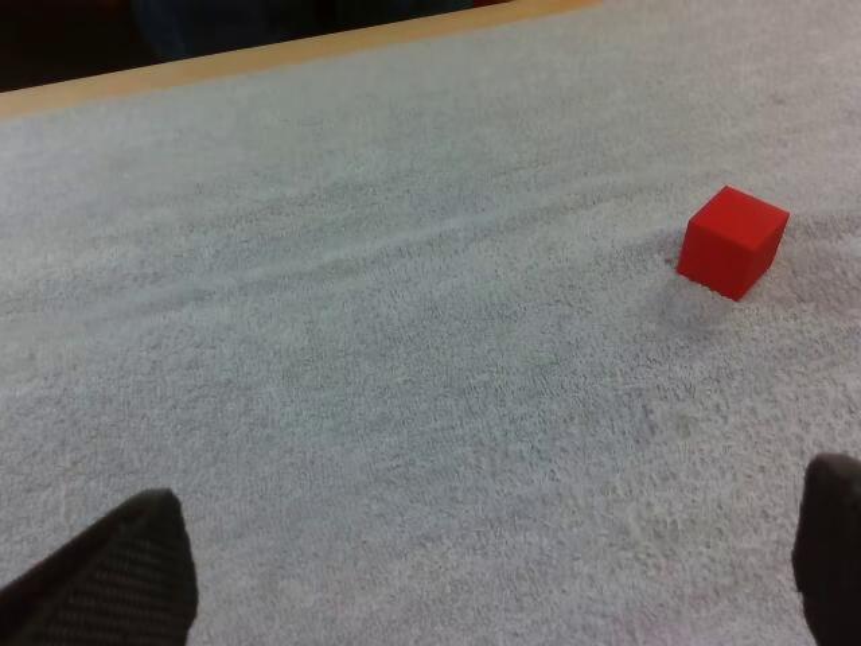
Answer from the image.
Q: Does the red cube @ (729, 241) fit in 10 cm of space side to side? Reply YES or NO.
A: YES.
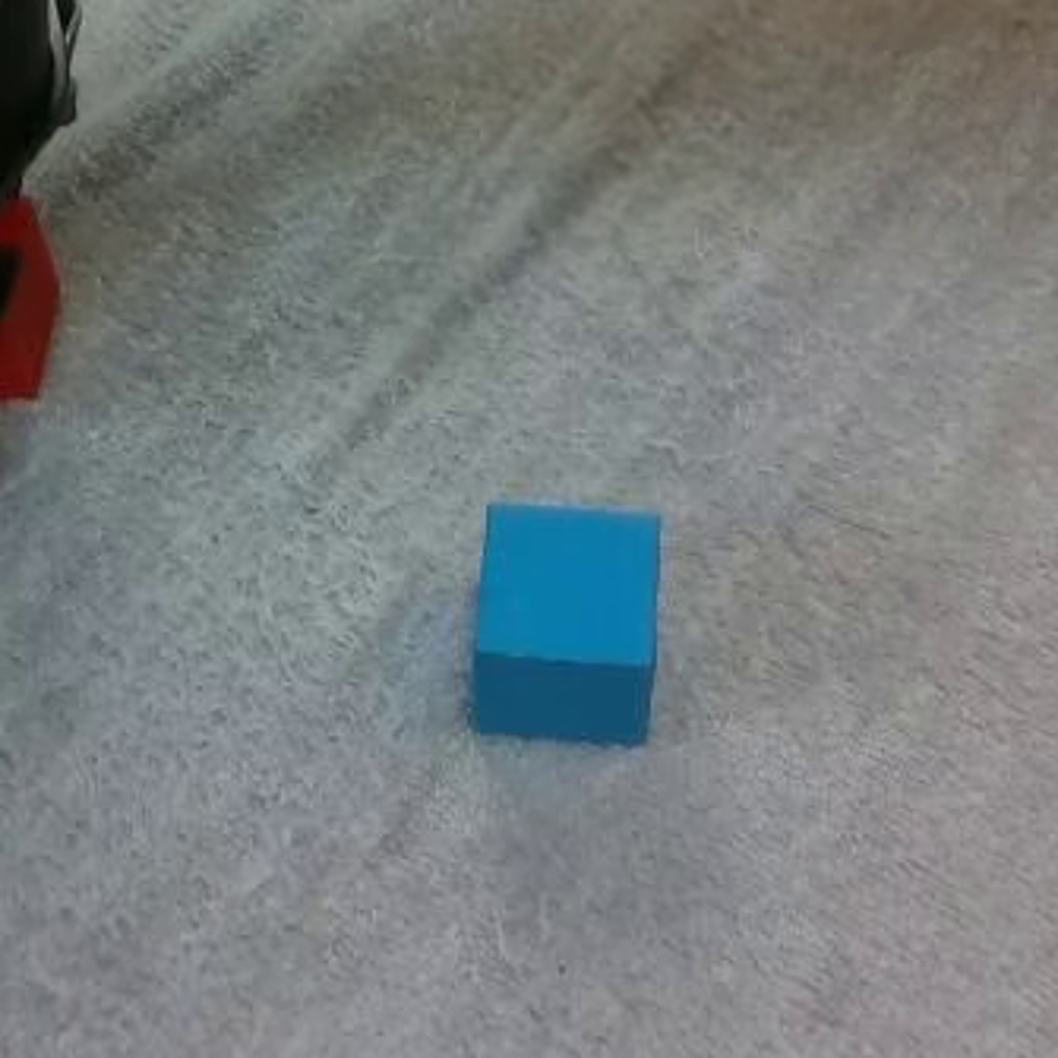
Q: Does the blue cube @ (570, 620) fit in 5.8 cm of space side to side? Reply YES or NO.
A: YES.
